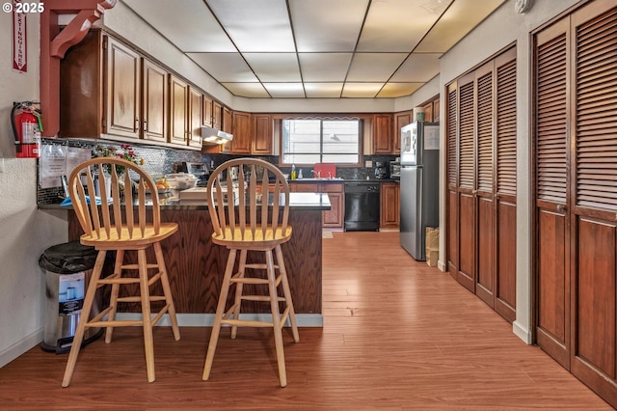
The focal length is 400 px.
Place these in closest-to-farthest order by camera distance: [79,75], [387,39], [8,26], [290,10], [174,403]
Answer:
1. [174,403]
2. [8,26]
3. [79,75]
4. [290,10]
5. [387,39]

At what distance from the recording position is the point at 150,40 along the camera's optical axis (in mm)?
3383

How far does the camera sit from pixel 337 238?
239 inches

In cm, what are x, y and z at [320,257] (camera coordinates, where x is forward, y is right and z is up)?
(265, 8, -34)

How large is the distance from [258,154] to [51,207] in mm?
4660

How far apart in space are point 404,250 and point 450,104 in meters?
2.02

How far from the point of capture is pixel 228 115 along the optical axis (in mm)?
6215

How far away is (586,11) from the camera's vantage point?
6.27 ft

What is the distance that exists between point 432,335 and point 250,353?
1.15 m

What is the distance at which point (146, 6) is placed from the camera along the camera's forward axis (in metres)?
2.99

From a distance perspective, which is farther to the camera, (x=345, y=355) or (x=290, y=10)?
(x=290, y=10)

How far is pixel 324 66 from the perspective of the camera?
186 inches

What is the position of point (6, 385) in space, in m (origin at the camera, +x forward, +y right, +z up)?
(1.92, -1.46, -0.87)

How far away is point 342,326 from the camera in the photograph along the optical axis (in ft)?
8.77

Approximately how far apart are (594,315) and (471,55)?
2.37 meters

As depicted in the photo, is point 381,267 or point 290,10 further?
point 381,267

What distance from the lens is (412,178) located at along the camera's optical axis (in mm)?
4719

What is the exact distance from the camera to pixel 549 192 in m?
2.27

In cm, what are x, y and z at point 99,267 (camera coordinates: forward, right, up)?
(204, -107, -32)

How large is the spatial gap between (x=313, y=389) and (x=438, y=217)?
312 centimetres

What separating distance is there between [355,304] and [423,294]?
26.0 inches

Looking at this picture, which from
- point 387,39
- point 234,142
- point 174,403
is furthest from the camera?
point 234,142

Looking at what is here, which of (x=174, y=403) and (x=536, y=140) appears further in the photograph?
(x=536, y=140)
